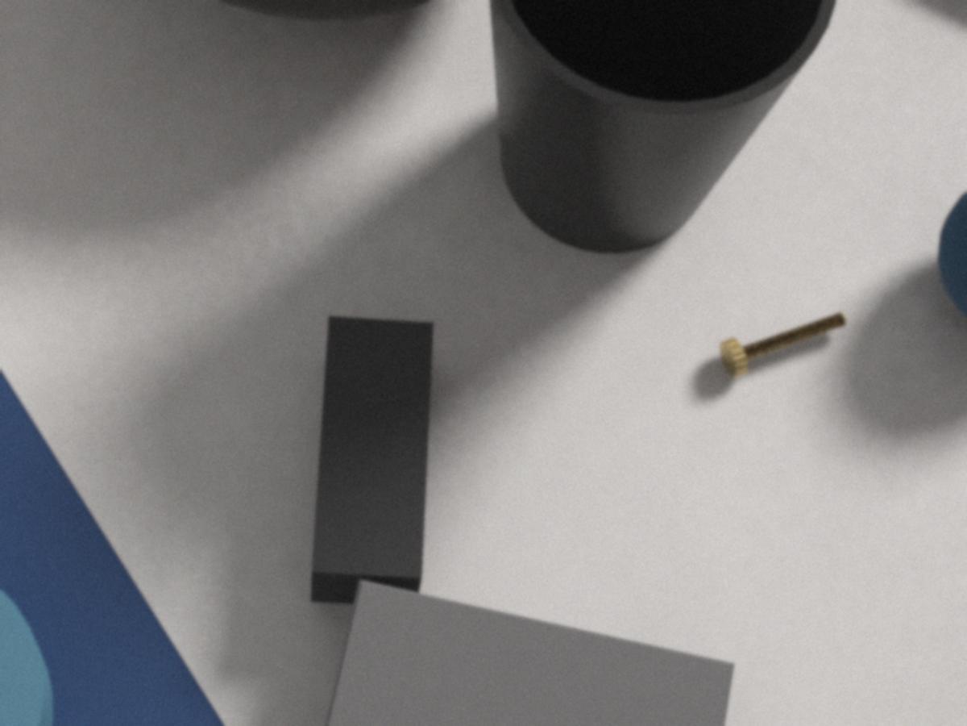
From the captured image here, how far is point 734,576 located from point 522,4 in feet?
0.485

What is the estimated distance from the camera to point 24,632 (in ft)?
1.546

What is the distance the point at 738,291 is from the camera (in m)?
0.539

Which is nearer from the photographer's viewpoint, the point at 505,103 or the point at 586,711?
the point at 586,711

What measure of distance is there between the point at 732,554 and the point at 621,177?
9.8 cm

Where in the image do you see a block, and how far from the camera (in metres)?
(372, 457), 0.487 metres

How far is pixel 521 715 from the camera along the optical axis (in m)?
0.464

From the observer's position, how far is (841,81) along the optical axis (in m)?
0.565

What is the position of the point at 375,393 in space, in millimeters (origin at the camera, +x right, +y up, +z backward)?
(-25, -7, -493)

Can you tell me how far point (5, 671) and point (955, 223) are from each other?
0.251m

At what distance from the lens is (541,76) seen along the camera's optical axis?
17.93 inches

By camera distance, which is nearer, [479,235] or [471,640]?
[471,640]

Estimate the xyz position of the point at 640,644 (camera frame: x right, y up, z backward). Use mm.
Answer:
(35, -63, -472)

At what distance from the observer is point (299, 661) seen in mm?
493

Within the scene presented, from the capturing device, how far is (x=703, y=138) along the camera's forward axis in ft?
1.526

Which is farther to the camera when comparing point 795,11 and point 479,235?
point 479,235

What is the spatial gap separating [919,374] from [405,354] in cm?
13.5

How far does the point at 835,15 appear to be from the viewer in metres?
0.573
